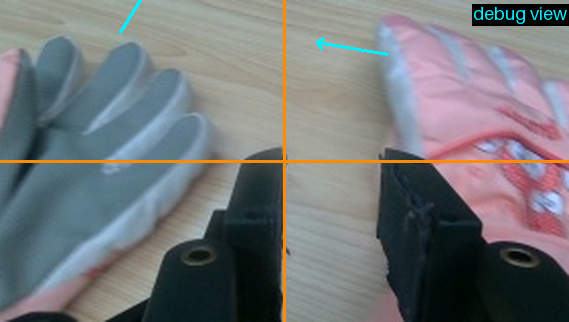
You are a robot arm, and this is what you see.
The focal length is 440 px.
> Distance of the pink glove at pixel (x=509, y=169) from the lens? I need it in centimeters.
The range from the camera to the pink glove at pixel (x=509, y=169) is 16.9 centimetres.
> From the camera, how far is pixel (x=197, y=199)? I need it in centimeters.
From where the picture was taken, pixel (x=197, y=199) is about 21.9 centimetres away.
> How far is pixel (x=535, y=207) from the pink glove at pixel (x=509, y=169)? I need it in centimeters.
Going straight from pixel (x=535, y=207) to the pink glove at pixel (x=509, y=169) covers 1.7 centimetres.
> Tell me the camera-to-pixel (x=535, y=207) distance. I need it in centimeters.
Pixel (x=535, y=207) sits 16.7 centimetres from the camera.
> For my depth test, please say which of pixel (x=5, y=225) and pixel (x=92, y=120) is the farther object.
Ranking pixel (x=5, y=225) and pixel (x=92, y=120) by depth, the farther comes out as pixel (x=92, y=120).
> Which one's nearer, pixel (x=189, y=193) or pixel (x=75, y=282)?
When pixel (x=189, y=193) and pixel (x=75, y=282) are compared by distance to the camera, the closer is pixel (x=75, y=282).
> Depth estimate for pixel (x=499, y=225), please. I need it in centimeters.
The camera is separated from pixel (x=499, y=225) by 15.9 centimetres.
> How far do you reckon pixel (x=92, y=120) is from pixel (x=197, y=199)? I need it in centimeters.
In the real scene, pixel (x=92, y=120) and pixel (x=197, y=199) are separated by 6.5 centimetres, point to point.
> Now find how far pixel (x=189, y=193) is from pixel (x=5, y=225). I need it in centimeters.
The segment joining pixel (x=5, y=225) and pixel (x=189, y=193) has a length of 8.0 centimetres.
